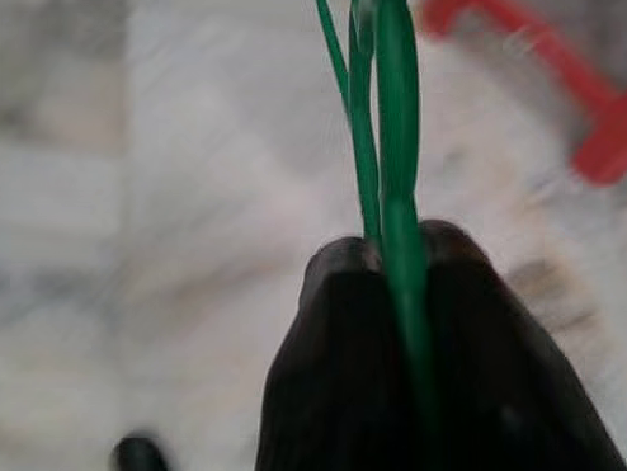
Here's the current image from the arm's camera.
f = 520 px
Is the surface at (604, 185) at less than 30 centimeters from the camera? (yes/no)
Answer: no
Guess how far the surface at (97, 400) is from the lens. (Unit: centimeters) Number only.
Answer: 66
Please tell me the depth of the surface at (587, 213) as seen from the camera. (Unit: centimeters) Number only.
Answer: 64
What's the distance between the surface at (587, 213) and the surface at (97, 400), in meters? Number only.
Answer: 0.67
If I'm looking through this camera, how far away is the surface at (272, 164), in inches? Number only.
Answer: 27
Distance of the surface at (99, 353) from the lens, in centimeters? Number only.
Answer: 67
